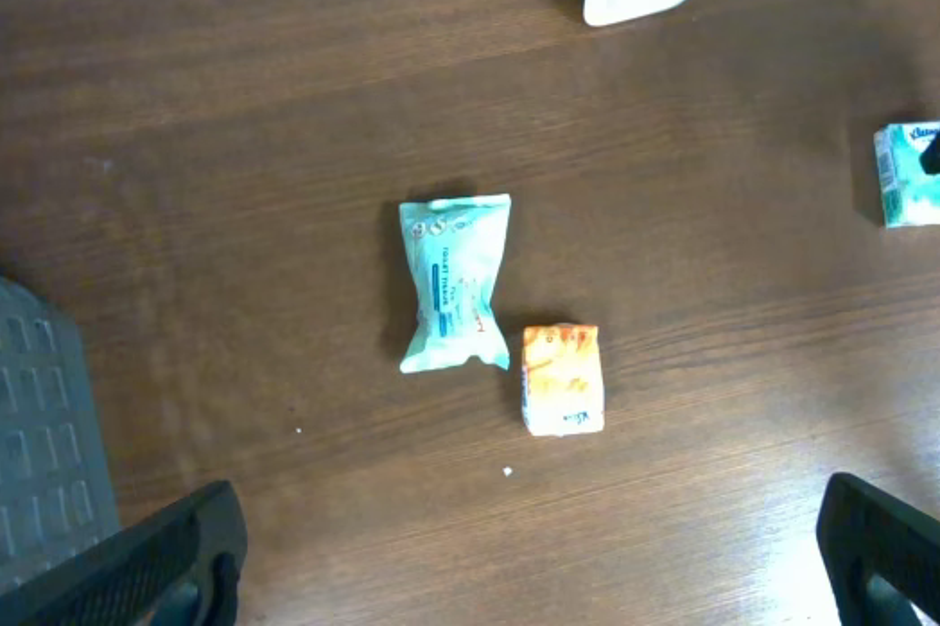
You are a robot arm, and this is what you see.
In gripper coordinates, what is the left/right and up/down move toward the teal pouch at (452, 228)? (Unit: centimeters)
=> 5.7 to the left, then 5.5 down
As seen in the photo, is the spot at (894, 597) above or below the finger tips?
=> below
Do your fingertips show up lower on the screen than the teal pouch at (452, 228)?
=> yes
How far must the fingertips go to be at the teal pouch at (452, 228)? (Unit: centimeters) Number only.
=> 31.5
